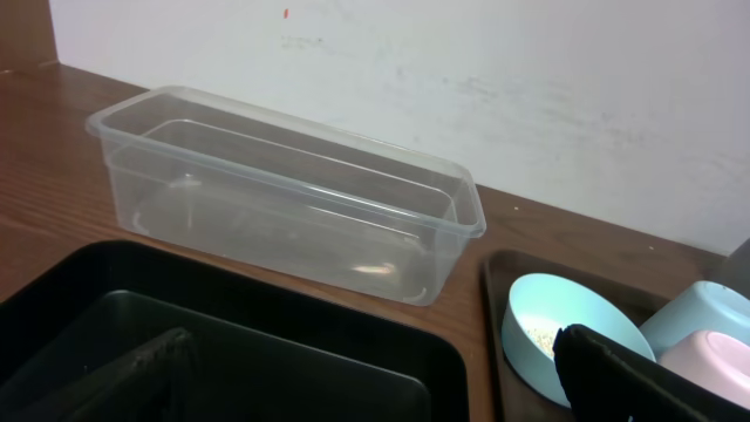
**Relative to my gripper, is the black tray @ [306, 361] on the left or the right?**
Left.

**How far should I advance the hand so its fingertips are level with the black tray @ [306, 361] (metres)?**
0.128m.

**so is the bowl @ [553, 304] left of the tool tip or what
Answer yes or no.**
No.

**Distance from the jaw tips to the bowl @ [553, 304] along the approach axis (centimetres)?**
22.1cm.

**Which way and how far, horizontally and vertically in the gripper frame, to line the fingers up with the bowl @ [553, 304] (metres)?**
Right: 0.171m, down: 0.171m.

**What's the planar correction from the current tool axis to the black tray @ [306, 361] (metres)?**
Left: 0.051m, down: 0.146m.

